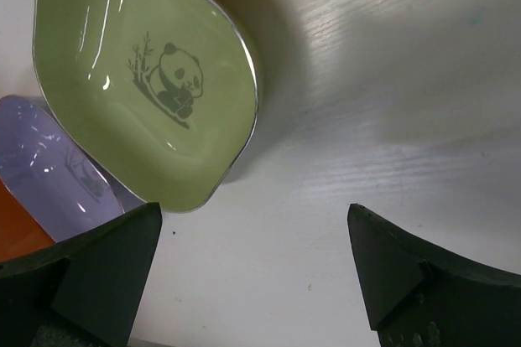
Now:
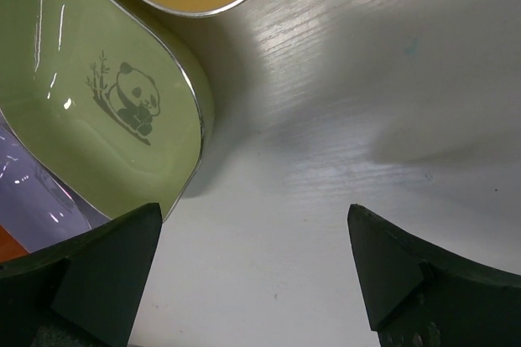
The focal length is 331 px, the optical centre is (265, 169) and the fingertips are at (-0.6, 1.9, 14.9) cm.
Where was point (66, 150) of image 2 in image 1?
[104, 133]
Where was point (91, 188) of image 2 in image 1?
[127, 171]
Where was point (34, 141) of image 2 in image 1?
[73, 122]
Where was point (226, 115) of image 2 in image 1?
[273, 94]
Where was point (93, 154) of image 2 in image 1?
[129, 138]
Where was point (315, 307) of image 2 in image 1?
[351, 298]
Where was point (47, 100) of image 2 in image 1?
[87, 82]
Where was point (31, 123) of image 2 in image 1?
[71, 104]
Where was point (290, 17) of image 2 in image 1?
out of view
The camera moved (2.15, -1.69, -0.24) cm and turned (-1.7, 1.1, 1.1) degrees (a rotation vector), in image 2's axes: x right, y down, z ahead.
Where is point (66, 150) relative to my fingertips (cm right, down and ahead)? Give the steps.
In image 1: (104, 133)
Lens distortion: small
Corrected for the turn = (104, 133) rotated by (1.7, -1.1, -1.1) degrees = (95, 126)
Disparity in x = 95 - 66 = 29 px
Pixels from centre = 95 - 265 = -170 px
Depth = (focal length * move right - pixels from centre * move ahead) / disparity = (331 * 2.15 - (-170) * (-0.24)) / 29 = (711.65 - 40.8) / 29 = 670.85 / 29 = 23.1 cm
Right of the camera: about -14.1 cm
Down from the camera: about -1.3 cm
Offset = (right, down, depth) - fingertips = (-14.1, -1.3, 23.1) - (-0.6, 1.9, 14.9) = (-13.5, -3.2, 8.2) cm
Between the fingers? no
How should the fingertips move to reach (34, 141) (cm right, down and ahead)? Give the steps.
In image 1: (73, 122)
Lens distortion: small
Corrected for the turn = (73, 122) rotated by (1.7, -1.1, -1.1) degrees = (63, 115)
Disparity in x = 63 - 34 = 29 px
Pixels from centre = 63 - 265 = -202 px
Depth = (focal length * move right - pixels from centre * move ahead) / disparity = (331 * 2.15 - (-202) * (-0.24)) / 29 = (711.65 - 48.48) / 29 = 663.17 / 29 = 22.9 cm
Right of the camera: about -16.2 cm
Down from the camera: about -2.0 cm
Offset = (right, down, depth) - fingertips = (-16.2, -2.0, 22.9) - (-0.6, 1.9, 14.9) = (-15.6, -3.9, 8.0) cm
Between the fingers? no
